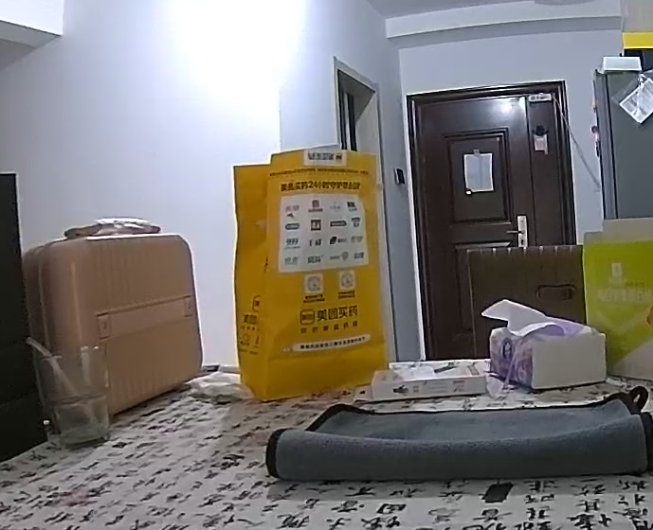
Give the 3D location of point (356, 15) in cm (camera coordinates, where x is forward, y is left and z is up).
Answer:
(439.5, -13.5, 163.7)

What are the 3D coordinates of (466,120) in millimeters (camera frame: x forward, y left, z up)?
(5110, -991, 1098)

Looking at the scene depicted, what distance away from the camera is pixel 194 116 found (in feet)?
11.156

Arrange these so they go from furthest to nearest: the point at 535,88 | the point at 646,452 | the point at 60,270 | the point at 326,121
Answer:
the point at 535,88
the point at 326,121
the point at 60,270
the point at 646,452

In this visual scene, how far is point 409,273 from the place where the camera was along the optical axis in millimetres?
5176

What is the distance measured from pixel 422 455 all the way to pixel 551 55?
489.6 cm

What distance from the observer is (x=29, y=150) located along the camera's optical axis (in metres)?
3.775

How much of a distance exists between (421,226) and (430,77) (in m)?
1.152

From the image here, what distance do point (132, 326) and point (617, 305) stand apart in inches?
24.09

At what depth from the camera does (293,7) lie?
3.501 m

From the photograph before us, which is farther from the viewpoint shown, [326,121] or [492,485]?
[326,121]

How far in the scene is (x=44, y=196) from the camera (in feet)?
12.252

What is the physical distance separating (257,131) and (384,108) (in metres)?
1.828

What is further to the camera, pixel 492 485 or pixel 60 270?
pixel 60 270

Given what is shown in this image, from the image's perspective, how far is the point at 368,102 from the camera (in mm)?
4694

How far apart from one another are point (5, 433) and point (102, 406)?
0.119m

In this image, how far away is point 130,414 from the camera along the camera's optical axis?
872 mm

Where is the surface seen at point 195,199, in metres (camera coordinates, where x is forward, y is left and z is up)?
(3.391, 0.635, 0.335)

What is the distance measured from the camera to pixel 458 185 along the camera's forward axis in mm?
5142

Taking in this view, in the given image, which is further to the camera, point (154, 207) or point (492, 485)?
point (154, 207)

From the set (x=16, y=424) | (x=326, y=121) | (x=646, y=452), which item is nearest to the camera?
(x=646, y=452)

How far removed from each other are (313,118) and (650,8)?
2008 mm

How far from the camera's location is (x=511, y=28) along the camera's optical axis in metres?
4.836
